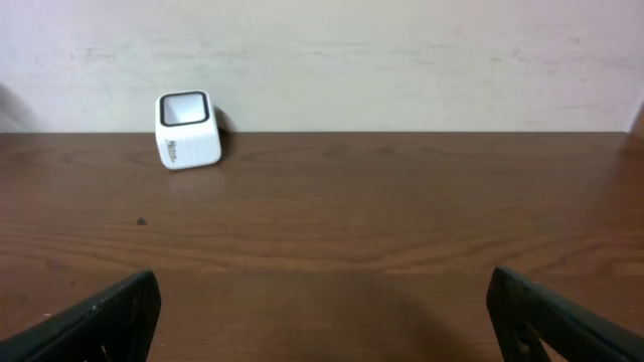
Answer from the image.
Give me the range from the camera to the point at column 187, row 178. 470 millimeters
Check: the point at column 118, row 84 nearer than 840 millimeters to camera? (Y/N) Y
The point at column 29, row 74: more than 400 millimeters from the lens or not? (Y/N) Y
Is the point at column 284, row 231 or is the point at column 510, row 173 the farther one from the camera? the point at column 510, row 173
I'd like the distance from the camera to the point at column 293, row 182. 456 millimeters
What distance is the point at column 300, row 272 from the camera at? 315 millimeters
